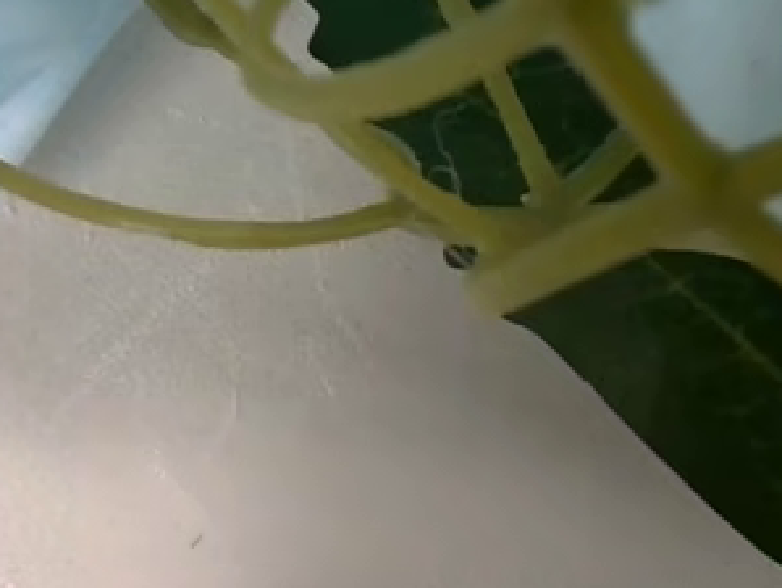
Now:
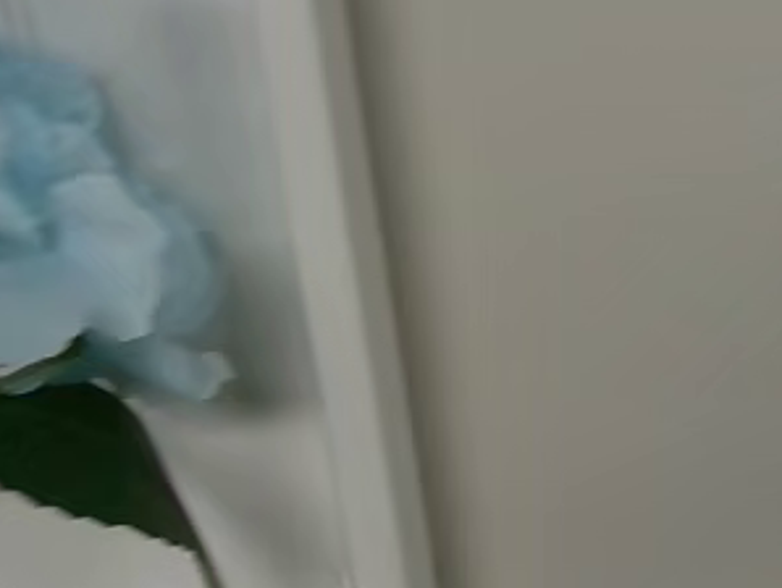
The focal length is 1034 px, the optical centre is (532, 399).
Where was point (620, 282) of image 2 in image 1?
out of view
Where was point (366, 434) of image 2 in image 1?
out of view
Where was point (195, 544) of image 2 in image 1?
out of view
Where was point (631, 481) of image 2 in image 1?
out of view
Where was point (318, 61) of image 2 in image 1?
out of view
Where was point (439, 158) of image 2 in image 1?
out of view
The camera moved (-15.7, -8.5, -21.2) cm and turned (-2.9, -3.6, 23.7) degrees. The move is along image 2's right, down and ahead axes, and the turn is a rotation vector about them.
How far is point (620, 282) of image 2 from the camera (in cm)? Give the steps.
Same point in image 1: out of view, so can't triangulate
Estimated depth: about 27.1 cm
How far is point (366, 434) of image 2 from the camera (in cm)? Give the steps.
Same point in image 1: out of view, so can't triangulate
Estimated depth: about 24.0 cm
